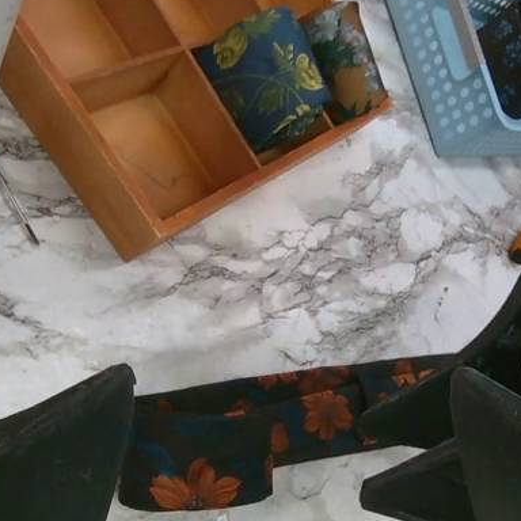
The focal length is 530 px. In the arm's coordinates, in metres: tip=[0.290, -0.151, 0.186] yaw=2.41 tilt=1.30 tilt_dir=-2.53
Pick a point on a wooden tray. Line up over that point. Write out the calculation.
Wooden tray: at (101, 75)
Where the gripper would land: (90, 435)
Gap right in the picture ≈ -0.036 m, after correcting for the viewing angle (in raw pixels, the point is right of the landing spot)
Gap up in the picture ≈ 0.178 m
Picture right, in the arm's axes = (cos(yaw), sin(yaw)) = (cos(2.41), sin(2.41)) = (-0.744, 0.668)
Picture up, in the arm's axes = (-sin(yaw), cos(yaw)) = (-0.668, -0.744)
Move = gap right × picture right + gap up × picture up = -0.036 × (-0.744, 0.668) + 0.178 × (-0.668, -0.744) = (-0.092, -0.156) m
Goal = tip + move = (0.290, -0.151) + (-0.092, -0.156) = (0.198, -0.307) m
Length of the move = √((-0.092)² + (-0.156)²) = 0.181 m
Lined up before moving (within 0.02 m)? 0.181 ≥ 0.02, so no
